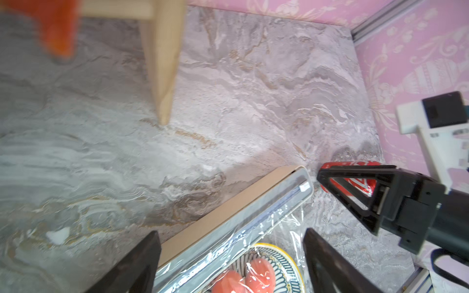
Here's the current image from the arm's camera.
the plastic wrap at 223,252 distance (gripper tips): 0.143 m.
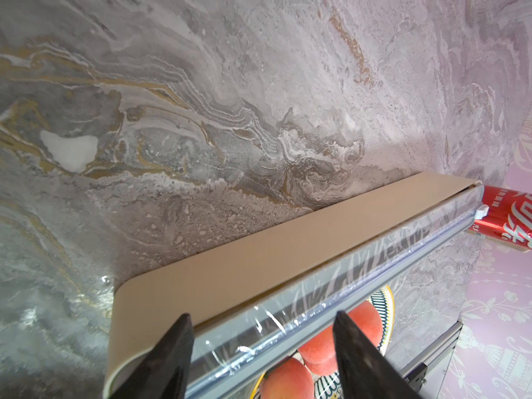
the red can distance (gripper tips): 0.366 m.
